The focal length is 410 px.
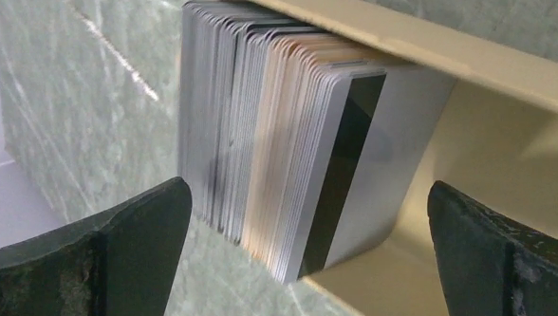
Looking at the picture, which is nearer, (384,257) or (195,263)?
(384,257)

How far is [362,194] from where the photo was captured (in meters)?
0.136

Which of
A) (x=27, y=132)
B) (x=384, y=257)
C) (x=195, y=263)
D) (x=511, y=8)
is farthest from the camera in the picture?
(x=27, y=132)

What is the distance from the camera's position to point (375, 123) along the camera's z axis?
0.117 metres

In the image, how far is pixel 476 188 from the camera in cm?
14.5

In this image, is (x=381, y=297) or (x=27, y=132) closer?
(x=381, y=297)

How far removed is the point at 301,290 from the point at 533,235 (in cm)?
17.2

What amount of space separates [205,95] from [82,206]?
0.347 metres

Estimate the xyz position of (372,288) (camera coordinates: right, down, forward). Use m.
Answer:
(0.035, 0.048, 0.151)

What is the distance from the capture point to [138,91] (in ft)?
0.912

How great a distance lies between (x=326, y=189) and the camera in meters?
0.124

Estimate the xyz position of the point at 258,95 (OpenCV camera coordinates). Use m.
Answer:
(-0.005, -0.018, 0.118)

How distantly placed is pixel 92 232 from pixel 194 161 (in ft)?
0.185

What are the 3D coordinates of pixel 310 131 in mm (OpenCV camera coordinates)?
(9, -7, 110)

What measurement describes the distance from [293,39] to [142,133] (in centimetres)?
20.8

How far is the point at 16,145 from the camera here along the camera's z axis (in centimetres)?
48.9

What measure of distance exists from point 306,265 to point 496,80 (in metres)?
0.088

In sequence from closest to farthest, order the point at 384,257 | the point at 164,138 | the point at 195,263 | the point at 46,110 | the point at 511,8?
the point at 511,8
the point at 384,257
the point at 164,138
the point at 195,263
the point at 46,110

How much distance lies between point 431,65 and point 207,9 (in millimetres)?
69

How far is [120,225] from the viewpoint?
0.105 m

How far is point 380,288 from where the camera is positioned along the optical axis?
0.151 meters

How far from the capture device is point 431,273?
161 millimetres
